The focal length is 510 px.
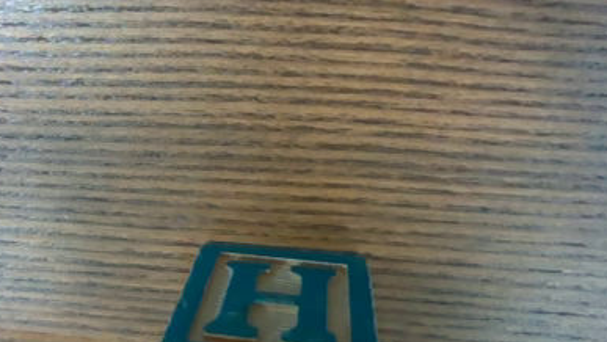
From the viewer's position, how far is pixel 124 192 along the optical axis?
0.089 metres

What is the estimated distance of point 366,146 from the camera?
0.281 ft

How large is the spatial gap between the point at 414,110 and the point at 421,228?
0.071ft

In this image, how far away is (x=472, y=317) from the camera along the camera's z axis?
0.098 metres

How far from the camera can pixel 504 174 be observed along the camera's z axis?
87mm

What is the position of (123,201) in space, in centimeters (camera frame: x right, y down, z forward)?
(-3.3, 0.6, 9.0)

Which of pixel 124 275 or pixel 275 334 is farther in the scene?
pixel 124 275

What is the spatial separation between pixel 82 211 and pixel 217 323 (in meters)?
0.037

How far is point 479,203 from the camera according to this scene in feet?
0.293

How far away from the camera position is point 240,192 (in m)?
0.089

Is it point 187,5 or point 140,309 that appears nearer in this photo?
point 187,5

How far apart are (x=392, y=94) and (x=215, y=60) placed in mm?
29

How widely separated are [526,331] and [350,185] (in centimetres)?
4.6

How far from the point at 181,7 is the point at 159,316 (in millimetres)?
59

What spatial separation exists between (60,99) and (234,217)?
0.036 m

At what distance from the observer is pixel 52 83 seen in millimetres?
82

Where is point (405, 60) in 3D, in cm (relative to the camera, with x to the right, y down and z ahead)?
(1.6, -1.7, 8.0)

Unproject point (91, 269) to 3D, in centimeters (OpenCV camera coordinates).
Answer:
(-4.1, 1.9, 9.6)

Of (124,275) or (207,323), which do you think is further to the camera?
(124,275)

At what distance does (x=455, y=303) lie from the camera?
0.319 ft

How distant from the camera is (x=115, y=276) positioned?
0.096m
